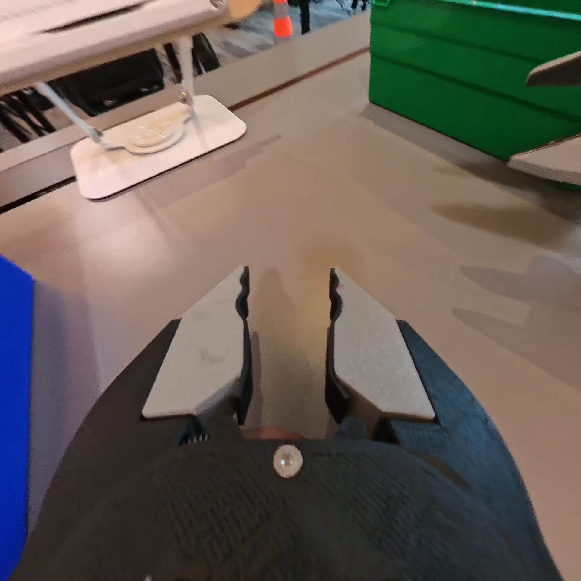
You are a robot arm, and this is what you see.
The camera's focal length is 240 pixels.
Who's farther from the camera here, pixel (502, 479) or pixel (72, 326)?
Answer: Pixel (72, 326).
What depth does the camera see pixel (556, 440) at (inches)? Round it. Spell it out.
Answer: Five inches.
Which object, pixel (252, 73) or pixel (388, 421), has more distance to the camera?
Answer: Pixel (252, 73).
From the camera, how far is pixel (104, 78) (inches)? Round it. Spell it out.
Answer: Fifty-two inches.
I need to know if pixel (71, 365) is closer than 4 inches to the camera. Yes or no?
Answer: No.
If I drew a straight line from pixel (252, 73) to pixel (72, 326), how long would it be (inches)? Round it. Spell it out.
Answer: Nineteen inches.
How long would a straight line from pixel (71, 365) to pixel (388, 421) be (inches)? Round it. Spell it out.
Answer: Nine inches.
